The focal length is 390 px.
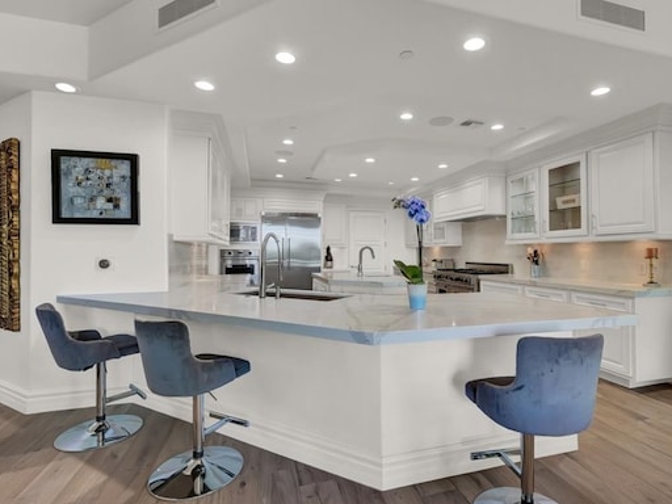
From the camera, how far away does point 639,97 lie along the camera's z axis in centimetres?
280

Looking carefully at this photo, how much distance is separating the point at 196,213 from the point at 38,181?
1076 mm

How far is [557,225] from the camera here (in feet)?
13.7

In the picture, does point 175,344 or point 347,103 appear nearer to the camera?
point 175,344

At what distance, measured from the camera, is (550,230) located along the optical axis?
4247mm

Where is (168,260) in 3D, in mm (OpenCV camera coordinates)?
(-1369, 68, 3361)

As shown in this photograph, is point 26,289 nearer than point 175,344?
No

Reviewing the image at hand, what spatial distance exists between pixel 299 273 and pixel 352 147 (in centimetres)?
277

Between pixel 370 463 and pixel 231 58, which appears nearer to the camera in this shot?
pixel 370 463

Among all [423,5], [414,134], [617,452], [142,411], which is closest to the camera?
[423,5]

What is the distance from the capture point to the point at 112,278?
3123mm

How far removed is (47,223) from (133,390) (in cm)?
138

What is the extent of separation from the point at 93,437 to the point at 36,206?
1675 mm

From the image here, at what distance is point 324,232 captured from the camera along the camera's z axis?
746 cm

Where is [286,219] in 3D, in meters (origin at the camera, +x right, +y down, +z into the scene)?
(-0.81, -0.55, 6.70)

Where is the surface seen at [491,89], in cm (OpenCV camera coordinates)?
(113, -117, 270)

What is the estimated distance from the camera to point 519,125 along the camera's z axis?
145 inches

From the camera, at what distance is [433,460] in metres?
1.97

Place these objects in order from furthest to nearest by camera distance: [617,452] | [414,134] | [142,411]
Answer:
1. [414,134]
2. [142,411]
3. [617,452]

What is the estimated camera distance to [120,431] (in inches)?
103

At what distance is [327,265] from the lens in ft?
23.1

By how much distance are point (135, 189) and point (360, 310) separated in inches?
82.5

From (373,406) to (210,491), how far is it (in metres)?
0.88
